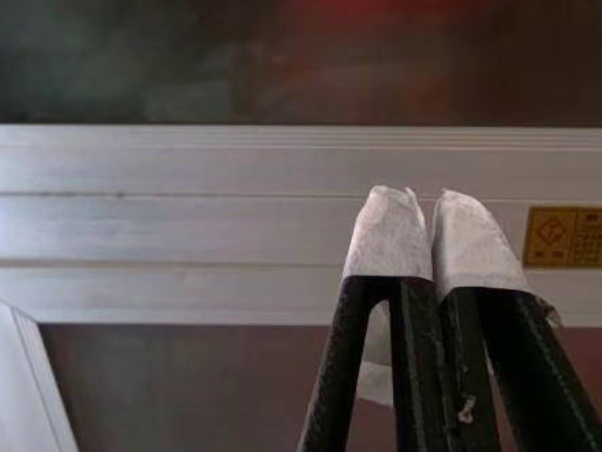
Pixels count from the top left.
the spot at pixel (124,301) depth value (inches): 17
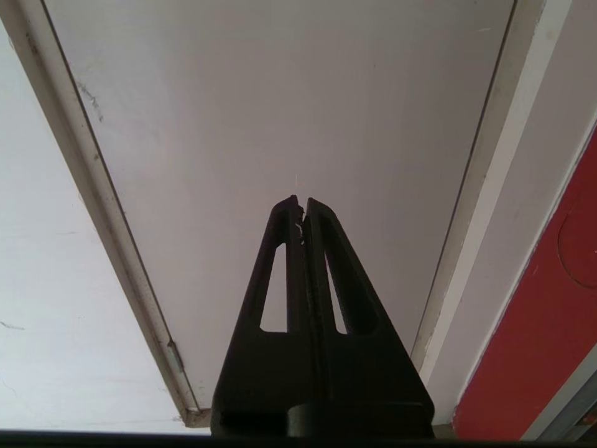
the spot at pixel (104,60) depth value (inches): 18
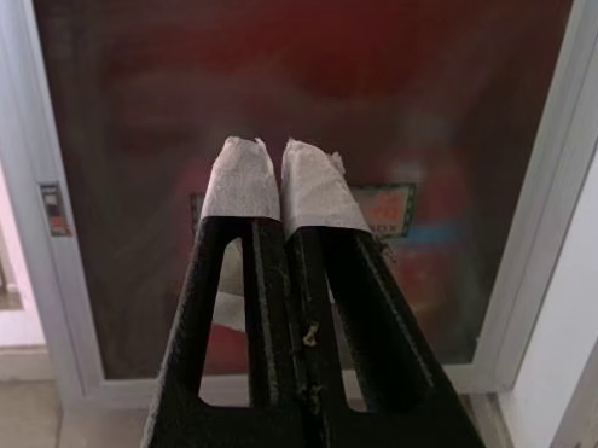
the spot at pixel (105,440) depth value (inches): 54
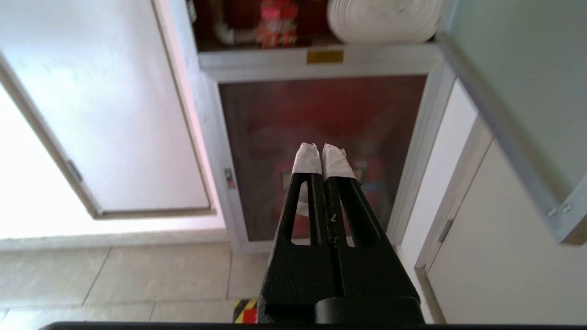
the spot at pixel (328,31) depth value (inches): 33
